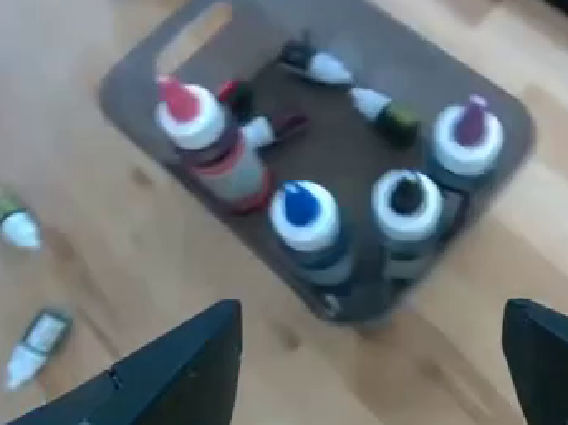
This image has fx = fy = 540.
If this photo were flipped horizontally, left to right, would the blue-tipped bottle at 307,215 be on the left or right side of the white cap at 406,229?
Right
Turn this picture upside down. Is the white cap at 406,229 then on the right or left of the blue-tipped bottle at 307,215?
Left
